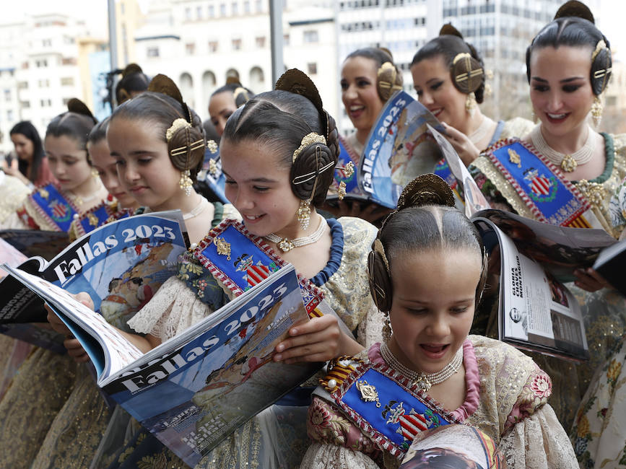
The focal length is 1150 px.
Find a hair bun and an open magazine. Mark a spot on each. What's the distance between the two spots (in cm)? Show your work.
Hair bun: pixel (426, 193), depth ≈ 147.8 cm
Open magazine: pixel (193, 361), depth ≈ 137.9 cm
Gap across the image ≈ 35.6 cm
Depth gap = 147.8 - 137.9 = 9.9 cm
Distance = √(gap across the image² + depth gap²) = √(35.6² + 9.9²) = 37.0 cm
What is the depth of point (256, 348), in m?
1.450
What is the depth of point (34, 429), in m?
2.194
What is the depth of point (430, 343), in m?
1.396
